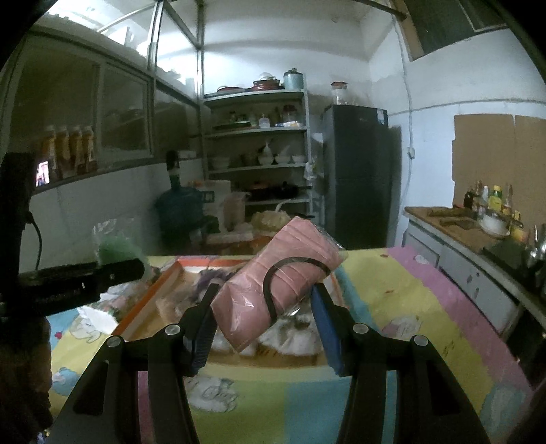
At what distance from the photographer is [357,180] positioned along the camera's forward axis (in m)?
1.77

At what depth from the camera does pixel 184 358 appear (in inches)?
2.61

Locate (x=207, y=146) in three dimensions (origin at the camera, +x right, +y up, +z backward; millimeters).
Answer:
(-605, 863, -1902)

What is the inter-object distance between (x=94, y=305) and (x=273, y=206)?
76.28 inches

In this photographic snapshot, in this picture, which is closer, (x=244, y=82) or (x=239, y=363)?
(x=239, y=363)

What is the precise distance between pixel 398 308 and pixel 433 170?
1629mm

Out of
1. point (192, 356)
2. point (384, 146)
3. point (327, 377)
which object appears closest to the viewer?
point (192, 356)

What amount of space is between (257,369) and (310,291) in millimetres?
116

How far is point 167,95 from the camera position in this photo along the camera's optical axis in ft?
4.13

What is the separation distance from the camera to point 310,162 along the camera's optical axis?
1842 mm

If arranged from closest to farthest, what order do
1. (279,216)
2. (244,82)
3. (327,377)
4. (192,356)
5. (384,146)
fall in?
(192,356), (327,377), (279,216), (384,146), (244,82)

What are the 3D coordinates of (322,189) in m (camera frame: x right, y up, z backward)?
(0.583, 0.481, -2.198)

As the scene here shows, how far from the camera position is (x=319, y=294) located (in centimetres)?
10.8

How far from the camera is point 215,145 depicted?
2067 millimetres

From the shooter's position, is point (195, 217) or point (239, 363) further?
point (195, 217)

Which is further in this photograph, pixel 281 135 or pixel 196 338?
pixel 281 135

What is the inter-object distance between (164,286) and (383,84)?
103.40 inches

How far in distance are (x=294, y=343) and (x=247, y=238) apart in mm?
875

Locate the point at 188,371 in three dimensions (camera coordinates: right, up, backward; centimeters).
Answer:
(-3.1, -5.3, -6.4)

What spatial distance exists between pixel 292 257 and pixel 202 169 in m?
1.98

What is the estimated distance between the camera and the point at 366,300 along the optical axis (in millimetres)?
296

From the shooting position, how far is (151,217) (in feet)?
3.25

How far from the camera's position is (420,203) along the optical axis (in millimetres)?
1502
